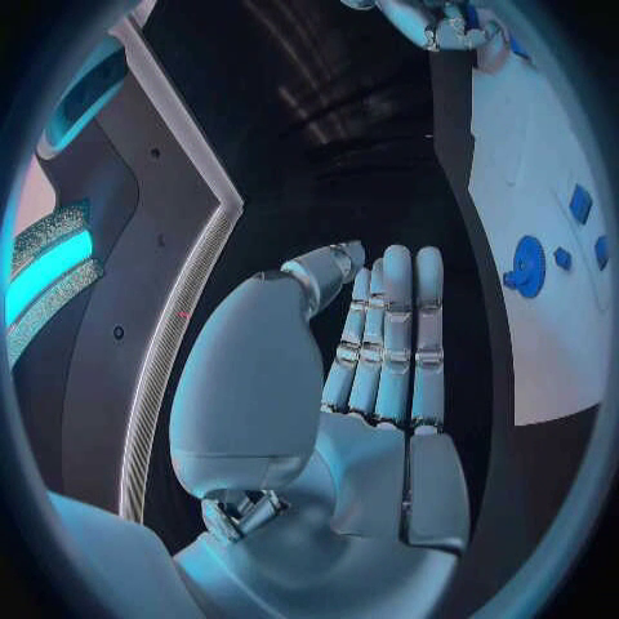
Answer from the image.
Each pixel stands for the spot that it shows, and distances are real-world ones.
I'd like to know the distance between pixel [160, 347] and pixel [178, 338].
The distance of pixel [160, 347] from pixel [178, 338] is about 7.0 inches.
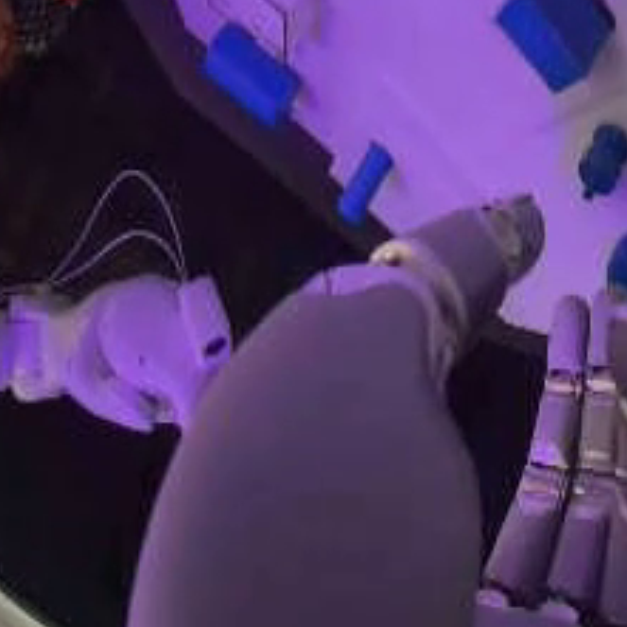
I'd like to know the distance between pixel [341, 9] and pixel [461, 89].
The distance of pixel [341, 9] from pixel [461, 89] is about 2.5 inches.
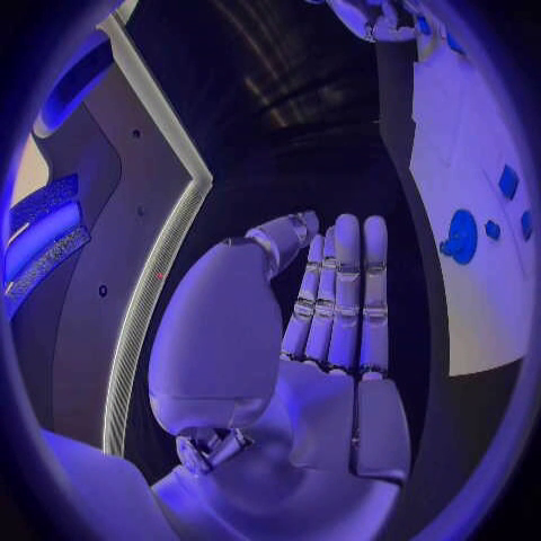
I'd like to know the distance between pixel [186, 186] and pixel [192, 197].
The distance of pixel [186, 186] from pixel [192, 197] is about 5.5 inches.
